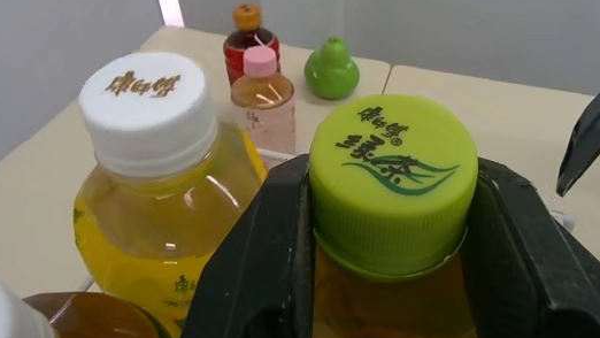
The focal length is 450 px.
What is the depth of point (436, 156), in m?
0.081
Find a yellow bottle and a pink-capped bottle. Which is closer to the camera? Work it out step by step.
Yellow bottle: pixel (177, 174), depth ≈ 11.7 cm
Pink-capped bottle: pixel (262, 94), depth ≈ 41.9 cm
Compare the depths: 11.7 < 41.9
Closer: yellow bottle
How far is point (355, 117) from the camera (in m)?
0.090
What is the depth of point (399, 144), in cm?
8.4
